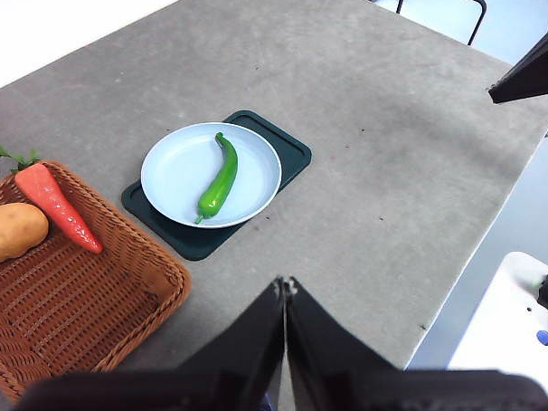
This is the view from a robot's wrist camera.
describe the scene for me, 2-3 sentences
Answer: A grey tabletop holds a brown woven basket on the left and a pale round plate on a dark tray near the middle. A green pepper lies on the plate, and the basket has a carrot-like item and a tan, potato-like item in it. Dark gripper fingers show at the bottom, with parts of other equipment at the right edge.
Of the two, the pepper at (x=218, y=178) and the spot at (x=174, y=101), which one is farther back?
Answer: The spot at (x=174, y=101).
I want to know how far the spot at (x=300, y=308) is from the camera. (Unit: inches)
Answer: 4.2 in.
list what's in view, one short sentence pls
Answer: I see a woven basket, a red-orange carrot-like item, a tan potato-like item, a green pepper, a pale plate, a dark tray and the gripper.
Please report the distance between the lens and the spot at (x=216, y=265). (Unit: inches)
Answer: 21.3 in.
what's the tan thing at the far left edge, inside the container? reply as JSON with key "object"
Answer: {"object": "tan, rounded, potato-like item"}
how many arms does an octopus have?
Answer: Eight arms
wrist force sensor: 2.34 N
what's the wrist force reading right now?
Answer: The wrist force sensor reads 2.34 N.
Depth to the plate at (x=170, y=171), please. (Unit: inches)
Answer: 24.7 in.
